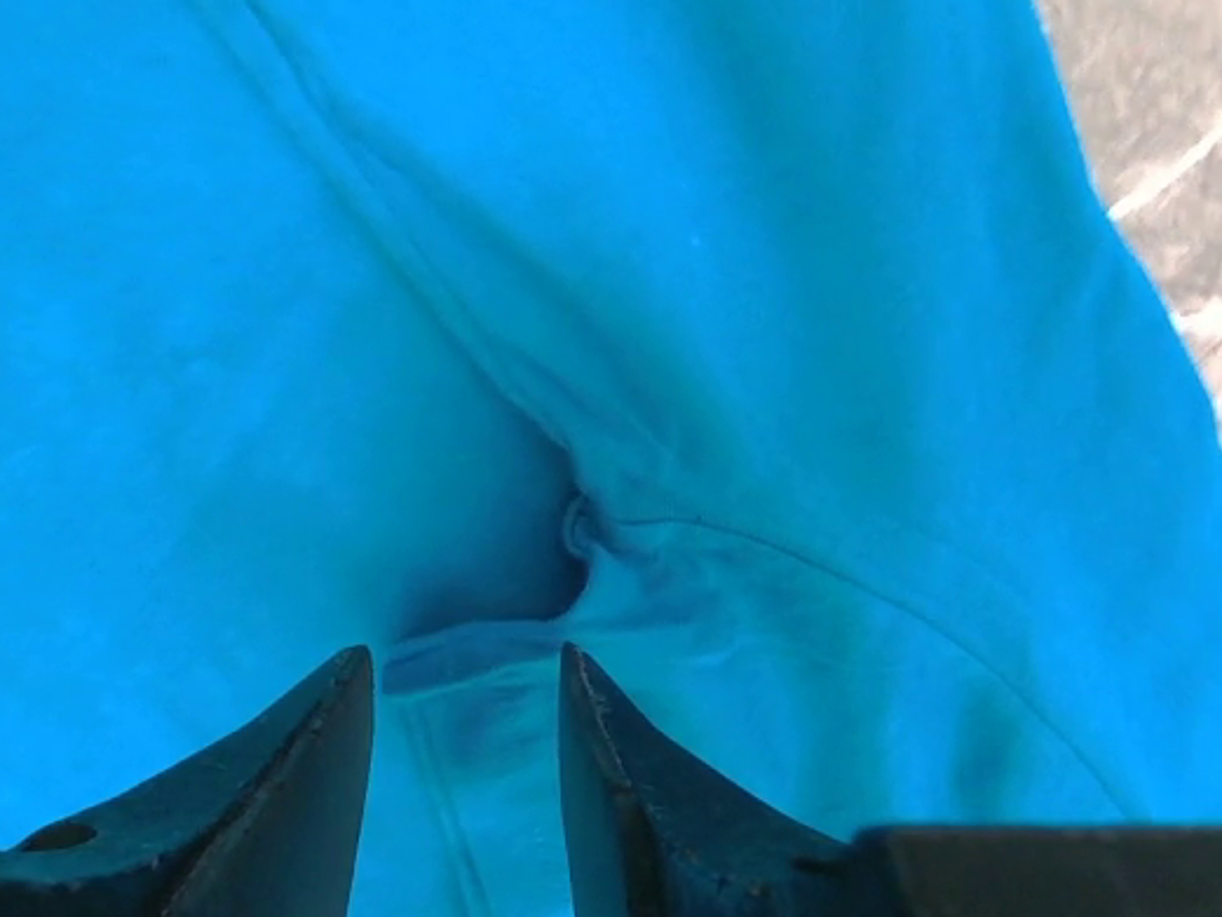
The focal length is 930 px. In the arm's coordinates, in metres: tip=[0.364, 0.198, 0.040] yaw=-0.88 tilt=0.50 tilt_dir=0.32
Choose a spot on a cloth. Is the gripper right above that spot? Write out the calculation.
Cloth: pixel (207, 345)
Where the gripper would land: (442, 605)
Error right in the picture ≈ -0.036 m
Error up in the picture ≈ 0.049 m
Picture right, in the arm's axes = (cos(yaw), sin(yaw)) = (cos(-0.88), sin(-0.88)) = (0.637, -0.771)
Picture up, in the arm's axes = (-sin(yaw), cos(yaw)) = (0.771, 0.637)
Move = error right × picture right + error up × picture up = -0.036 × (0.637, -0.771) + 0.049 × (0.771, 0.637) = (0.015, 0.059) m
Goal = tip + move = (0.364, 0.198) + (0.015, 0.059) = (0.379, 0.257) m
Length of the move = √(0.015² + 0.059²) = 0.061 m
Lined up (within 0.02 m)? 0.061 ≥ 0.02, so no
